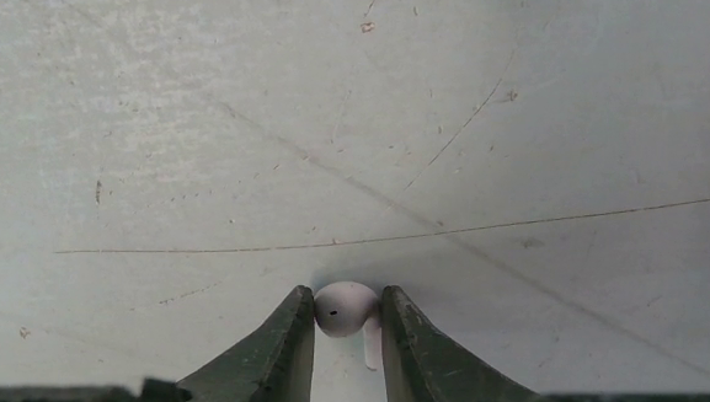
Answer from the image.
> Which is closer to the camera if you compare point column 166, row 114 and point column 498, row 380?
point column 498, row 380
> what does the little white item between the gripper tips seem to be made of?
it looks like it's made of smooth white plastic.
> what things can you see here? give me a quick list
white earbud, dark gripper fingers, scratched pale surface
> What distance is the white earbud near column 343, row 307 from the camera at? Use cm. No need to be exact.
15 centimeters
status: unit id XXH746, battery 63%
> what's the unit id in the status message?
the unit id is XXH746.
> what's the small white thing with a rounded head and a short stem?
a white earbud
